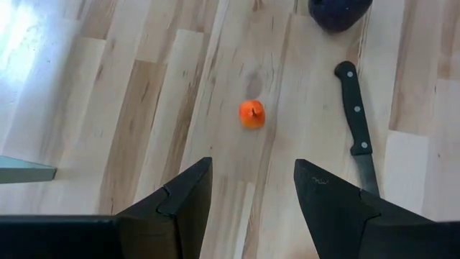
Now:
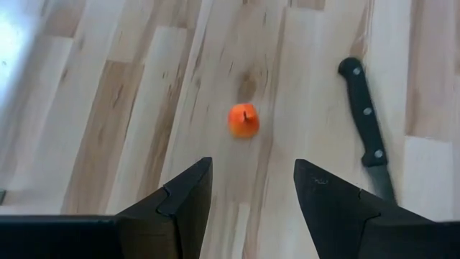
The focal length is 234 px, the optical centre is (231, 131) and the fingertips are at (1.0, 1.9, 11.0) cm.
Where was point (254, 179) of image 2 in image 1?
[259, 164]
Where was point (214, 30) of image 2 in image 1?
[228, 35]
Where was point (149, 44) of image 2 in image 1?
[171, 46]
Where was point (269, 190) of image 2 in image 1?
[272, 172]
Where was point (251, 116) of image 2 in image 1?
[258, 111]
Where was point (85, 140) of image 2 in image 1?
[119, 129]
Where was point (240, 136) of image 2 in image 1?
[249, 128]
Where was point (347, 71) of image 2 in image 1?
[342, 73]
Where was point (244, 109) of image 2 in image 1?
[252, 106]
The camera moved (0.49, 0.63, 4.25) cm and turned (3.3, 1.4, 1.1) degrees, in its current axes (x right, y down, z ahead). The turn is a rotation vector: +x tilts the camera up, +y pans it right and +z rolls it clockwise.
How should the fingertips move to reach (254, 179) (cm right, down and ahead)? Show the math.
Same point in image 1: (259, 164)
Lens distortion: small
Without the rotation = (259, 164) rotated by (-3.3, -1.4, -1.1) degrees = (254, 177)
Disparity in y = 177 - 179 = -2 px, too small to triangulate
Depth by eye ≈ 21.7 cm
Right of the camera = (x - centre x) × depth / focal length = (254 - 231) × 21.7 / 234 = 2.1 cm
Down from the camera = (y - centre y) × depth / focal length = (179 - 131) × 21.7 / 234 = 4.5 cm
From the fingertips = (right, down, depth) - fingertips = (2.1, 4.5, 21.7) - (1.0, 1.9, 11.0) = (1.1, 2.6, 10.7) cm
Between the fingers? no
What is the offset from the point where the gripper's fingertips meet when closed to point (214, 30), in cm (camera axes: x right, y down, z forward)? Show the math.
Same point in image 1: (228, 35)
Lens distortion: small
Without the rotation = (228, 35) rotated by (-3.3, -1.4, -1.1) degrees = (221, 50)
Disparity in y = 50 - 30 = 20 px
Pixels from centre = 50 - 131 = -81 px
Depth = (focal length × move down - pixels from centre × move ahead) / disparity = (234 × 0.63 - (-81) × 4.25) / 20 = (147.42 - (-344.25)) / 20 = 491.67 / 20 = 24.6 cm
Right of the camera = (x - centre x) × depth / focal length = (214 - 231) × 24.6 / 234 = -1.8 cm
Down from the camera = (y - centre y) × depth / focal length = (30 - 131) × 24.6 / 234 = -10.6 cm
From the fingertips = (right, down, depth) - fingertips = (-1.8, -10.6, 24.6) - (1.0, 1.9, 11.0) = (-2.8, -12.5, 13.6) cm
Between the fingers? no
